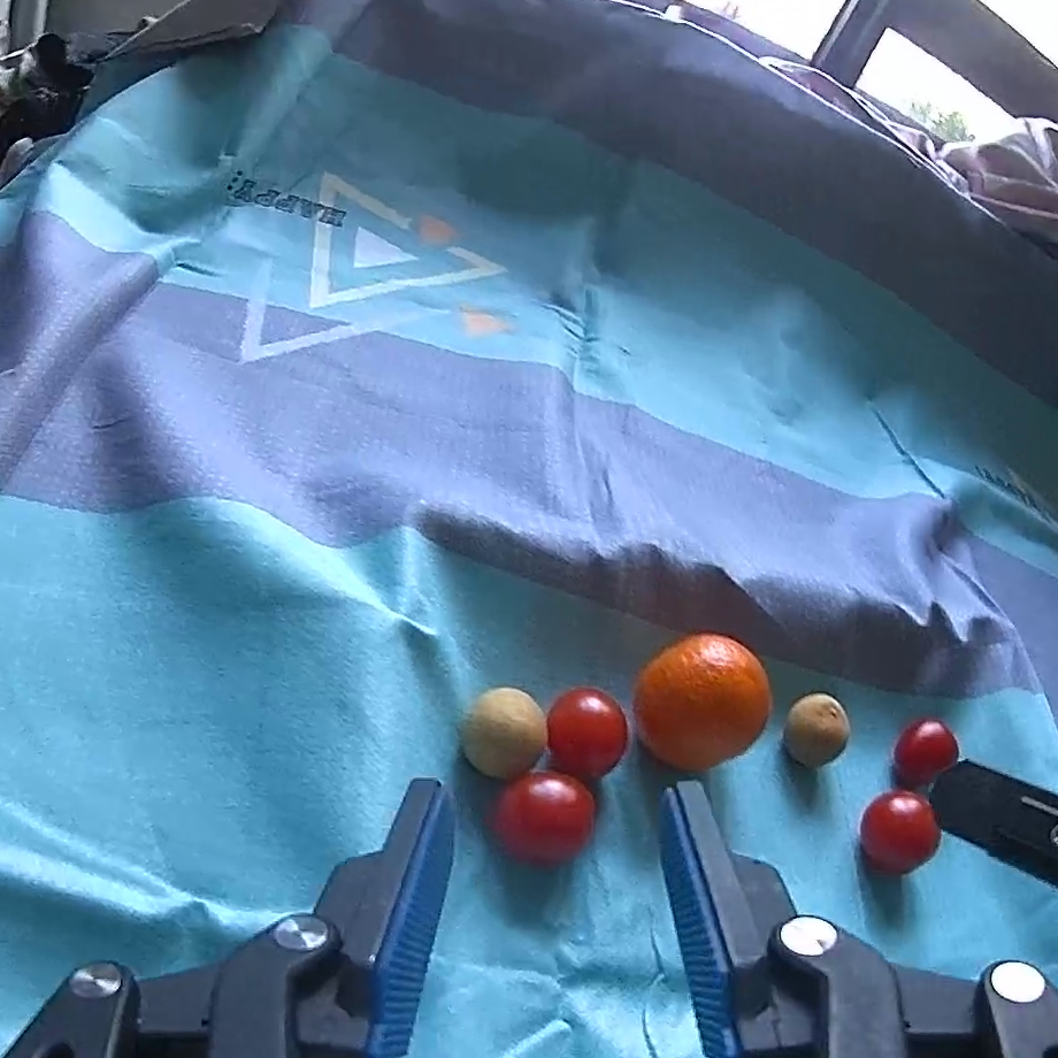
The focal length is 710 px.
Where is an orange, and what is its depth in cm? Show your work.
Pixel: (703, 695)
Endpoints: (638, 733), (763, 670)
Size in the image = sqrt((763 - 638)**2 + (733 - 670)**2) = 140 px
Real size ~ 4.5 cm
Distance from the camera = focal length * real size / size in the image = 710 * 4.5 / 140 = 22.8 cm
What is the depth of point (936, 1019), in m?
0.065
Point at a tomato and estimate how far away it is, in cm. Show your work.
Pixel: (588, 731)
Endpoints: (547, 734), (628, 734)
Size in the image = 628 - 547 = 81 px
Real size ~ 2.5 cm
Distance from the camera = focal length * real size / size in the image = 710 * 2.5 / 81 = 21.9 cm
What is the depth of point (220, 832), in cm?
15.9
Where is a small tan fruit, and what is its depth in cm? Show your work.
Pixel: (505, 726)
Endpoints: (483, 772), (527, 693)
Size in the image = sqrt((527 - 483)**2 + (772 - 693)**2) = 90 px
Real size ~ 2.6 cm
Distance from the camera = focal length * real size / size in the image = 710 * 2.6 / 90 = 20.5 cm
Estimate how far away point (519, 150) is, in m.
0.415
